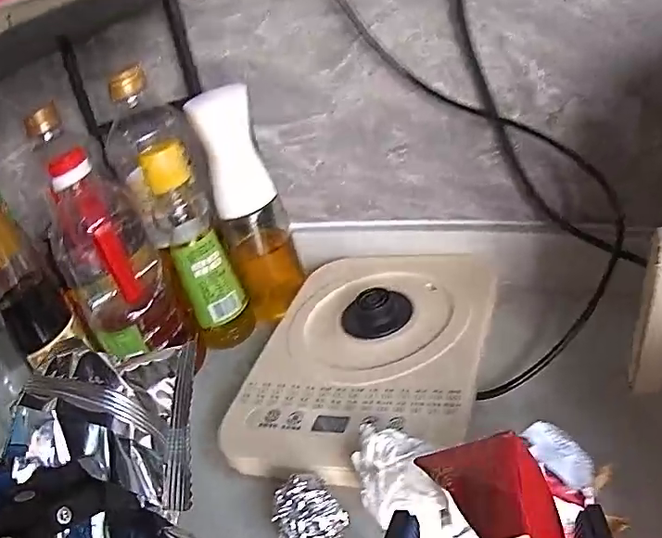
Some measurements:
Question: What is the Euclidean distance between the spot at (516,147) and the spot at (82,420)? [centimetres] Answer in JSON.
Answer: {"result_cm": 36.8}

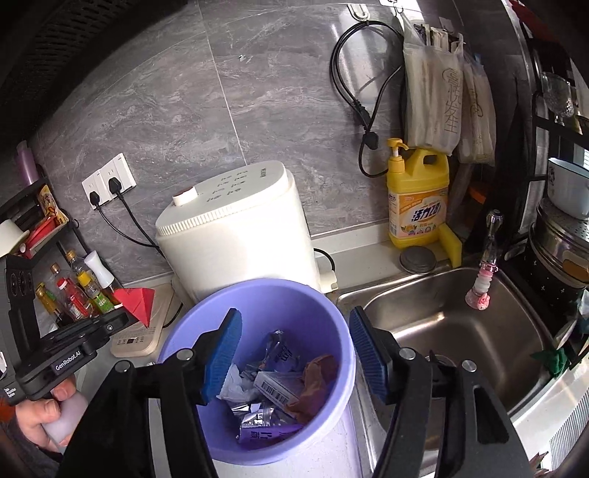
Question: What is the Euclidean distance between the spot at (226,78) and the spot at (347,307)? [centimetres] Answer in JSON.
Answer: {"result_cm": 48.7}

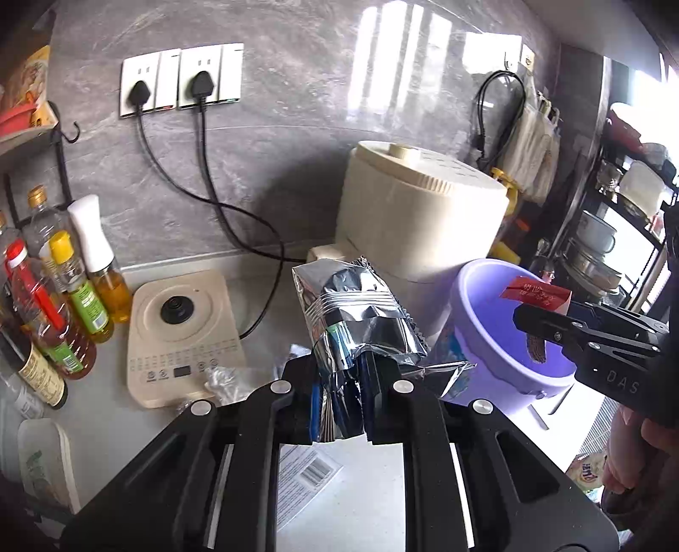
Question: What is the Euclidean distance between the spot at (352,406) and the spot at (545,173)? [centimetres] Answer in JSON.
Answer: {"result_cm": 77.6}

